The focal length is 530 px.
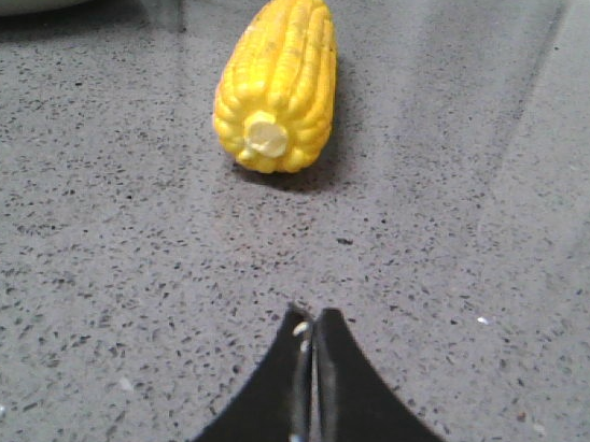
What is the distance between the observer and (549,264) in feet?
0.682

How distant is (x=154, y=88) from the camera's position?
0.917 ft

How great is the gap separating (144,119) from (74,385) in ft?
0.469

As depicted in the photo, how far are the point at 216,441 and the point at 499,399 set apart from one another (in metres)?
0.115

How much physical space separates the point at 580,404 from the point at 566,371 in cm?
1.2

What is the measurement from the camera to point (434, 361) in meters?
0.165

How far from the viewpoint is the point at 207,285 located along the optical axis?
17.8 centimetres

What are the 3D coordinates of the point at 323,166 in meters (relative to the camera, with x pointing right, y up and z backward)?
(0.013, 0.025, -0.242)

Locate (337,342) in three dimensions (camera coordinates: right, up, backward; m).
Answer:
(0.008, -0.022, -0.098)

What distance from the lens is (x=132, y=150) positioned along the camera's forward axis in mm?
233

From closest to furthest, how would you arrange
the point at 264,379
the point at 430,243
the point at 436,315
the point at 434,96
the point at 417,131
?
the point at 264,379
the point at 436,315
the point at 430,243
the point at 417,131
the point at 434,96

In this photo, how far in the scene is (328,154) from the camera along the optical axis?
0.823 feet

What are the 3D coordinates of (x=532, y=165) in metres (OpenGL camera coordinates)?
(0.122, 0.029, -0.267)

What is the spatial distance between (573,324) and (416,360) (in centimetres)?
6.4

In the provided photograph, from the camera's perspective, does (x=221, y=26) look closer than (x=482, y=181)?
No

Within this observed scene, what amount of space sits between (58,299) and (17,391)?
0.104 ft

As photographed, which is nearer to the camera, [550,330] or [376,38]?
[550,330]

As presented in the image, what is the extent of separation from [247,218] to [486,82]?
220 mm

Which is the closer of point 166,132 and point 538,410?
point 538,410

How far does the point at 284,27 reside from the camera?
0.240 meters

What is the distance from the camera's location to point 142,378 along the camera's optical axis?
150 millimetres

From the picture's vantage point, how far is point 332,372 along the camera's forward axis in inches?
3.46

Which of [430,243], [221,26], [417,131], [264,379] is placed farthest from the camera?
[221,26]
